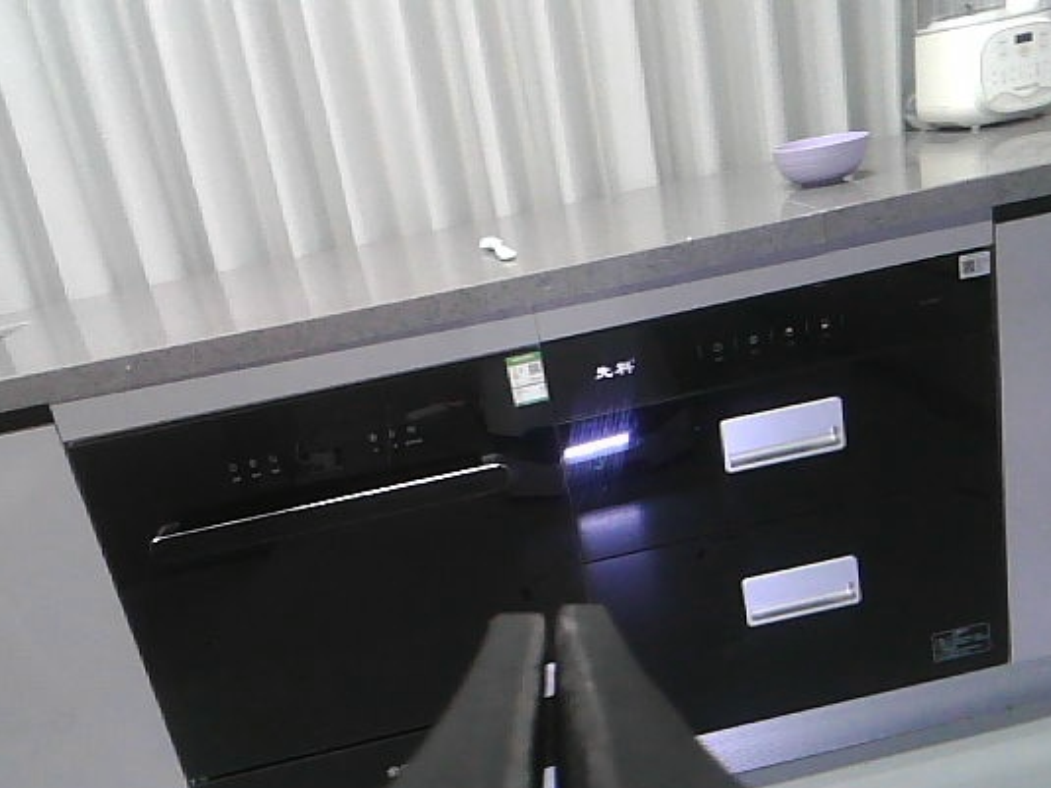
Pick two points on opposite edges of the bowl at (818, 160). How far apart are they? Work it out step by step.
Real size ≈ 11.2 cm
Endpoints: (779, 167), (862, 153)
Size in pixels = sqrt((862 - 779)^2 + (167 - 153)^2) = 84 px
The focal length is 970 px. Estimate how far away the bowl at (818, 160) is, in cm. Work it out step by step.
Depth = focal length * real size / size in pixels = 970 * 11.2 / 84 = 129.3 cm
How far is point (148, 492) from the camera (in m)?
1.224
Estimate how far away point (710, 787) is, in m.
0.080
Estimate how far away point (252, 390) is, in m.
1.202
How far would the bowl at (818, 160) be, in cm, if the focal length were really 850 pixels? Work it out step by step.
Depth = focal length * real size / size in pixels = 850 * 11.2 / 84 = 113.3 cm
